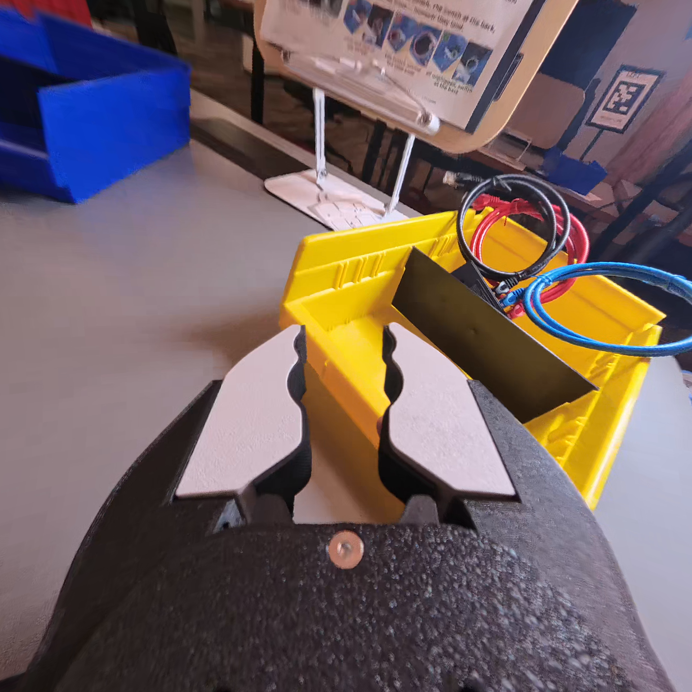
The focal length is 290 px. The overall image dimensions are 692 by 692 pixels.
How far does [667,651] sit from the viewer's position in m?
0.191

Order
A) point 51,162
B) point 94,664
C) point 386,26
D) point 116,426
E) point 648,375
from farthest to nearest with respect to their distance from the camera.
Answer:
1. point 648,375
2. point 386,26
3. point 51,162
4. point 116,426
5. point 94,664

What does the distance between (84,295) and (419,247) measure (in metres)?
0.308

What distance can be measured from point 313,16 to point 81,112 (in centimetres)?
27.2

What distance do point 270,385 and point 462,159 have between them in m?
1.748

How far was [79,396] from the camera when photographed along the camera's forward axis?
0.193 m

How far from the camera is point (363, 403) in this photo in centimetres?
19.0

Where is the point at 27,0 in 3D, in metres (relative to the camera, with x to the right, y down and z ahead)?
(-0.613, -0.666, 0.559)

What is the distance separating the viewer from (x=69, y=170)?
0.290m

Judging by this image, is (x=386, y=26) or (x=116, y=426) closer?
(x=116, y=426)

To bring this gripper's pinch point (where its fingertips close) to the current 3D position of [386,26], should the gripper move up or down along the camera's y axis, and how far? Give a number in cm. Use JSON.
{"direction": "up", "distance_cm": 33.7}

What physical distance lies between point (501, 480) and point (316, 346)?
15.8 centimetres

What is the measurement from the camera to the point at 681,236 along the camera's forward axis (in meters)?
1.133

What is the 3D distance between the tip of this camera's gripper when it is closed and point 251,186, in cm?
41.8

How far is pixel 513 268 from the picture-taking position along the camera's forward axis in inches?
13.97

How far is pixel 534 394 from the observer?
255 millimetres

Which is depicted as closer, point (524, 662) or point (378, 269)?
point (524, 662)

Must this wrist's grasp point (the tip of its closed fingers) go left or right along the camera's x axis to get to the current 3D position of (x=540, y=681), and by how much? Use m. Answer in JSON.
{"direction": "right", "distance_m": 0.025}

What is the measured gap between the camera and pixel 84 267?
0.866ft

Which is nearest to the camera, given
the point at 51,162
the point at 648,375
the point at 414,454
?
the point at 414,454

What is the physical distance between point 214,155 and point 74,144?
0.803 ft

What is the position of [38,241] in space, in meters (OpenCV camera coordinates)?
(-0.285, -0.097, 0.269)

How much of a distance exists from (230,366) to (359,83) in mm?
354

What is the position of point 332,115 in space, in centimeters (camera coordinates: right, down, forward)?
(-10.1, -177.8, 223.6)

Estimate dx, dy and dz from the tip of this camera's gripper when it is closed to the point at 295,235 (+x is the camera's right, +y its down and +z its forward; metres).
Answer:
(-0.068, -0.141, 0.249)

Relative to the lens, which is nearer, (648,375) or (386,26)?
(386,26)

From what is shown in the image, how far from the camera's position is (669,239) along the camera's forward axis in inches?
17.67
